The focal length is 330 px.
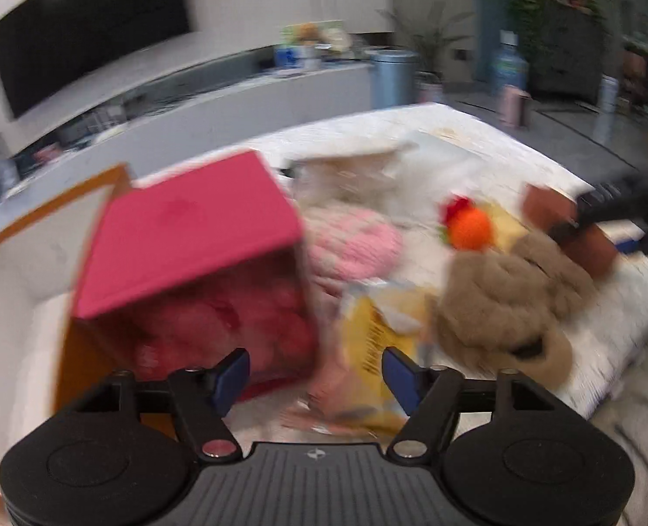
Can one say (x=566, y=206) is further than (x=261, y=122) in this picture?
No

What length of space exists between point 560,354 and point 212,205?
24.0 centimetres

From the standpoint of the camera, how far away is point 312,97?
5.170 feet

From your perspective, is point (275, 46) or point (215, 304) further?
point (275, 46)

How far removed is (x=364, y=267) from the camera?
25.6 cm

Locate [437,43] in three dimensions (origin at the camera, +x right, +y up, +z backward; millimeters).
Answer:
(710, 1370, -1594)

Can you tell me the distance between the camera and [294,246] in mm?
142

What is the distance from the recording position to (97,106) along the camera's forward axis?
4.357ft

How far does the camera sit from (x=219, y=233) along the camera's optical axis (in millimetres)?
143

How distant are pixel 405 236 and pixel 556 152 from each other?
157.9 cm

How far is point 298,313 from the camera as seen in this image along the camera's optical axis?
0.18 meters

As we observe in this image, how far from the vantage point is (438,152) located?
1.087 ft

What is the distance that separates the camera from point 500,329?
0.594 feet

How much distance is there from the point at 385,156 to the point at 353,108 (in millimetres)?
1602

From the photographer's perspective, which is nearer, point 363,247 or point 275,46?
point 363,247

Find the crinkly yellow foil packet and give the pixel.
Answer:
(370, 347)

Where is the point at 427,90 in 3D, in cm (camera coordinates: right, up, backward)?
(59.4, 99.3, -160.9)

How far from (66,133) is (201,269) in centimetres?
202.4
